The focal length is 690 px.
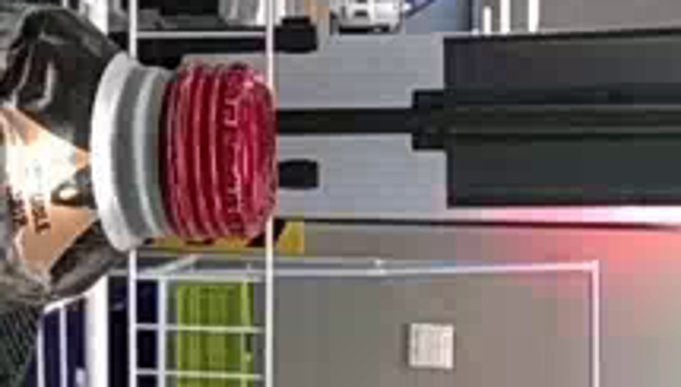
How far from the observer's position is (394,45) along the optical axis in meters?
1.959

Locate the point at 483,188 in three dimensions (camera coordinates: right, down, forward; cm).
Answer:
(26.7, -1.1, 131.9)

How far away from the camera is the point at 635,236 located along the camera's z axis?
1.939 m

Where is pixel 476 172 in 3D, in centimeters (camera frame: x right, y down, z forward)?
(25.4, -4.0, 131.5)

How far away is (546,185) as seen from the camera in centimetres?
130.2

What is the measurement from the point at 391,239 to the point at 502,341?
0.408m

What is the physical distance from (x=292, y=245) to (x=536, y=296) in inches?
27.19

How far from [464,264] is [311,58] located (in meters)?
0.723

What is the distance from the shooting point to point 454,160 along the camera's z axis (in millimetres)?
1315

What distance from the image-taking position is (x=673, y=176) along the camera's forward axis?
1.280 m

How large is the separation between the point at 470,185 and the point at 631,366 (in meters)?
0.955

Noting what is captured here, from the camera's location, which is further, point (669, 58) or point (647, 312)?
point (647, 312)

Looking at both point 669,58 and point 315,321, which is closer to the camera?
point 669,58

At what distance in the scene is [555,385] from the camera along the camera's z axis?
191.8cm

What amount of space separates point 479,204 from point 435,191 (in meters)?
0.614

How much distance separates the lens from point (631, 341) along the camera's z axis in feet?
6.367

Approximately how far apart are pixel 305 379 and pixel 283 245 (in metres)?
0.390

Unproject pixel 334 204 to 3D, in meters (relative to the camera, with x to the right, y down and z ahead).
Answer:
(-0.021, 0.030, 1.988)

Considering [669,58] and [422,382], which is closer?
[669,58]

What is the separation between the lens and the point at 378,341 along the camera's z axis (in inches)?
78.64

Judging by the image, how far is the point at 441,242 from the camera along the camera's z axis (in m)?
1.980
